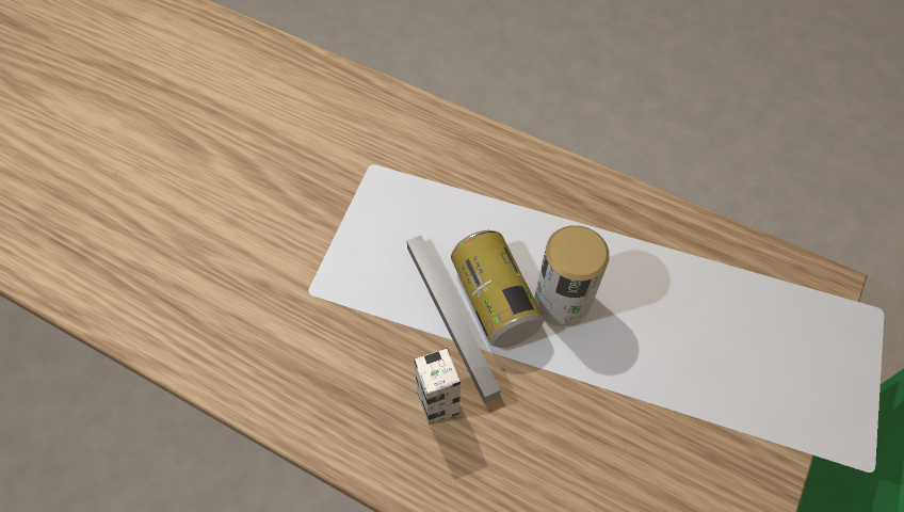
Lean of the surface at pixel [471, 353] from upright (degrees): 89
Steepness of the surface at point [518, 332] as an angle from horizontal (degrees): 90
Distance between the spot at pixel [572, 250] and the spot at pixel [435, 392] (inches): 8.0
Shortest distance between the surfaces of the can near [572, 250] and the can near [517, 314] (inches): 0.3
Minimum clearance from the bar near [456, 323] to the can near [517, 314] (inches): 0.5
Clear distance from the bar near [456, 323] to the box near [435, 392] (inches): 1.1
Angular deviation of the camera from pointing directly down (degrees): 29
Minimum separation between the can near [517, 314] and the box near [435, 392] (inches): 2.3
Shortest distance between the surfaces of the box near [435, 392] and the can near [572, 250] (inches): 5.3
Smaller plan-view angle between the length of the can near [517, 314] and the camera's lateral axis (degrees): 68
